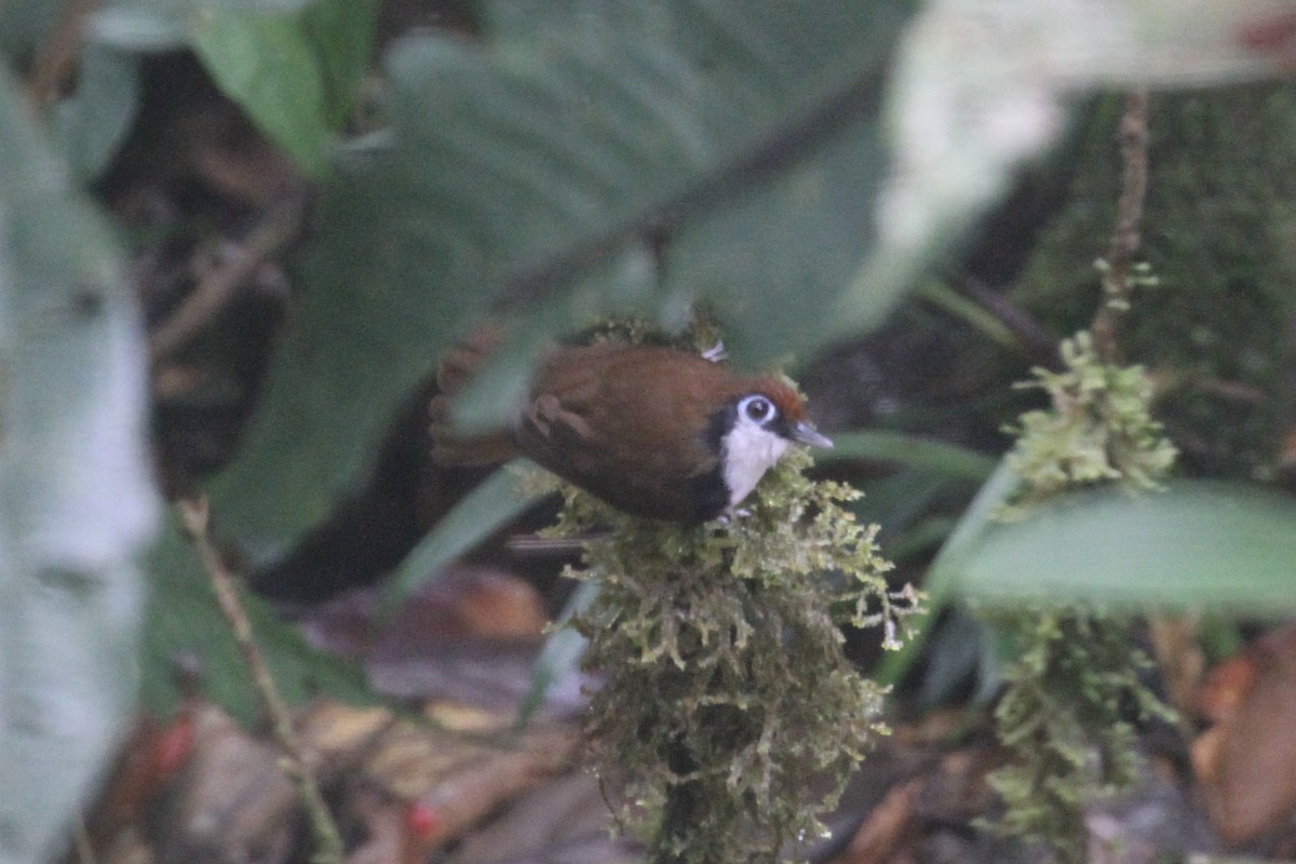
**Next: overall length of the bird at [636, 426]. Tell me briefly.**
12.5 centimetres or so.

**Is the lichen clump at [1089, 429] small enough across to fit a 3.4 centimetres opening?**
Nope.

**Depth-wise, which is further back, the green leaf at [218, 649] or the bird at [636, 426]? Tell me briefly.**
The green leaf is farther.

